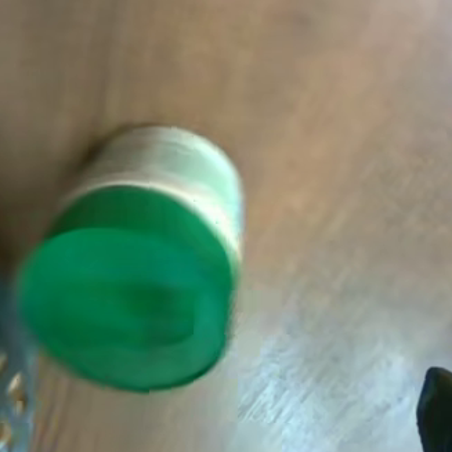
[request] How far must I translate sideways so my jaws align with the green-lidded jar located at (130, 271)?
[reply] left by 0.016 m
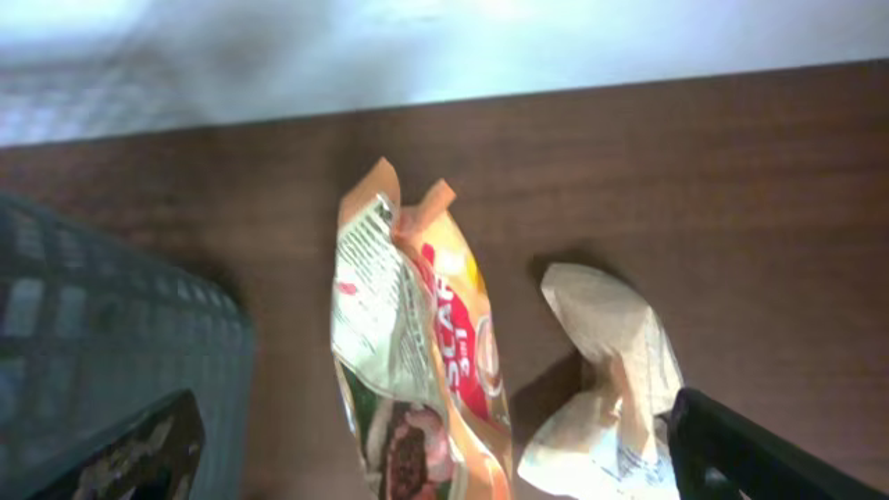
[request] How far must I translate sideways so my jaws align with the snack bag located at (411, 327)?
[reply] left by 0.016 m
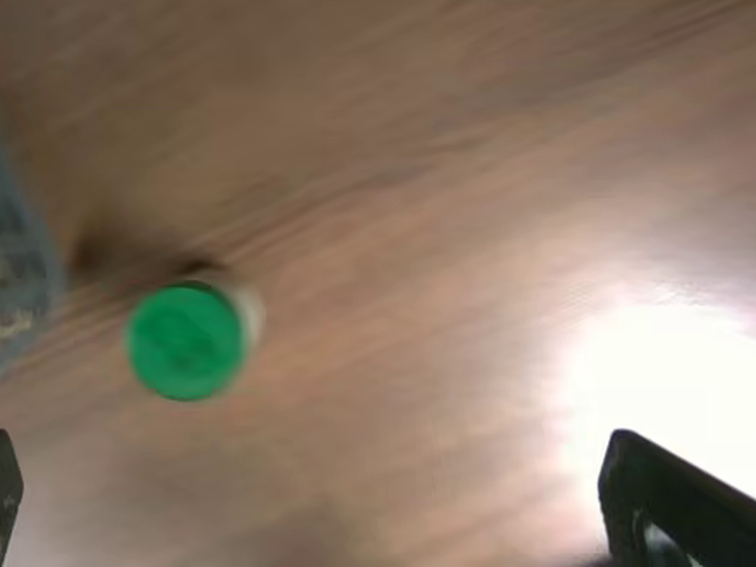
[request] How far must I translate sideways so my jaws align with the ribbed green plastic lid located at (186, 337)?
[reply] left by 0.073 m
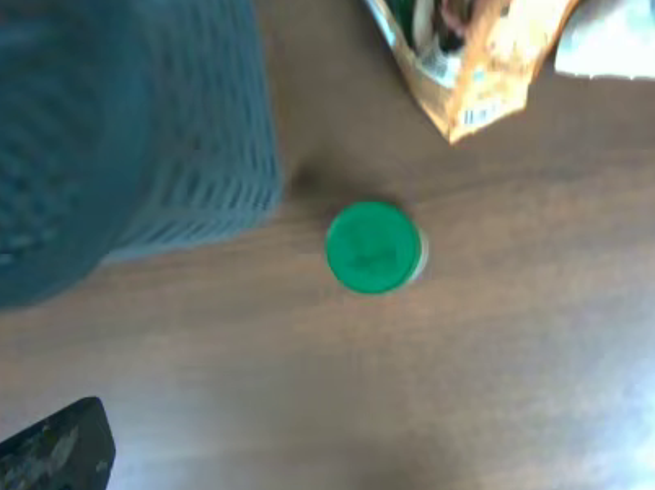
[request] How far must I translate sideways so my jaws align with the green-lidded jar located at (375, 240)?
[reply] left by 0.013 m
